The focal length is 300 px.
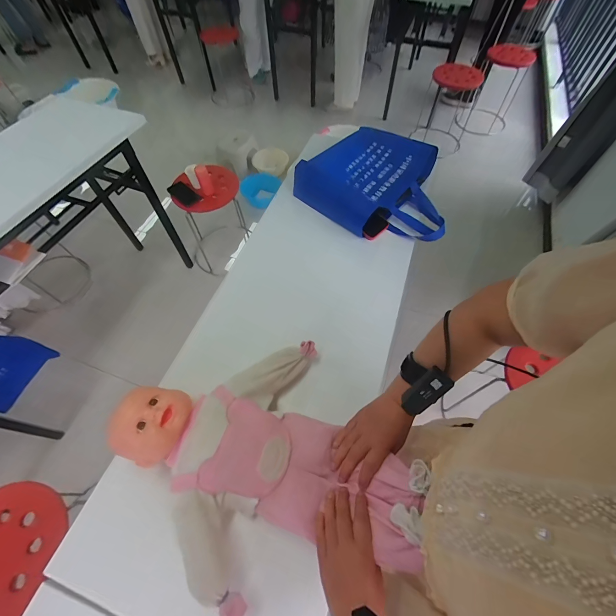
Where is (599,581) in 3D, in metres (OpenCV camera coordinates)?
(0.156, 0.146, 0.160)

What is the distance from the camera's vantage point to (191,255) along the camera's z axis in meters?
1.645

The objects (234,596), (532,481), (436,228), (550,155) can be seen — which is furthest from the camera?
(550,155)

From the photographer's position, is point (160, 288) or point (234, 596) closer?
point (234, 596)

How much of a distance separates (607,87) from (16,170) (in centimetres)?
240.3

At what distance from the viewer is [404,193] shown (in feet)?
2.749

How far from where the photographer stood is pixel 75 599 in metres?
0.423

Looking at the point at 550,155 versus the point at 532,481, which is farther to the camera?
the point at 550,155

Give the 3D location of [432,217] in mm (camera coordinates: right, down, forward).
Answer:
(322, -234, 774)

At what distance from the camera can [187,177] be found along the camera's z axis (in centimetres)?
138.1

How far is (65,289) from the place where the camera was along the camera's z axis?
170.9 cm

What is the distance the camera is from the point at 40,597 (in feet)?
1.382

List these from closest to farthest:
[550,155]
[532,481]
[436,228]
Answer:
[532,481], [436,228], [550,155]

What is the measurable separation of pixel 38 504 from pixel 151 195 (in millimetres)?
1133

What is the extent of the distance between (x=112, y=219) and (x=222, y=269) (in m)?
0.687

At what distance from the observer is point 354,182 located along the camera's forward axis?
0.823 metres

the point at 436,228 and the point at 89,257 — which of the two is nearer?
the point at 436,228

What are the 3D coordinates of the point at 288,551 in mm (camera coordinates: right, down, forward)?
(-30, 376, 464)

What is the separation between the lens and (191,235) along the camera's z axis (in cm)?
152.1

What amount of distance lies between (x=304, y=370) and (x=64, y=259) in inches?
71.28

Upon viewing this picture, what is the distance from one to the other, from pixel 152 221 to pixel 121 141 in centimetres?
77.1

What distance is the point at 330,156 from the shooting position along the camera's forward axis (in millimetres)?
821

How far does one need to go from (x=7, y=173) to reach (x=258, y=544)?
1.462 meters
